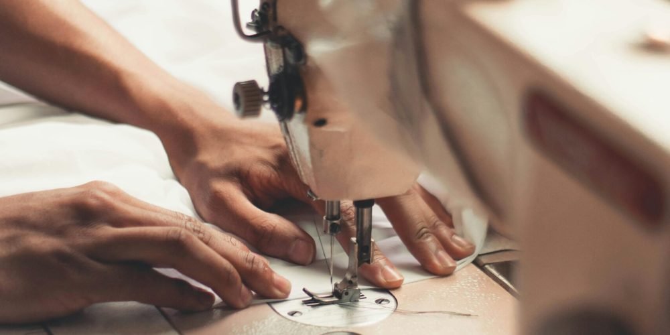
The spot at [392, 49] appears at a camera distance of 55 cm.
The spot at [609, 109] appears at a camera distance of 44 cm.
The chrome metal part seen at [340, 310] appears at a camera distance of 70 cm.
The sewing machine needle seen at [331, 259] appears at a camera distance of 71 cm.
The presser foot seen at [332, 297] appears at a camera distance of 70 cm.
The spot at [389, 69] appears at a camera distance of 55 cm.
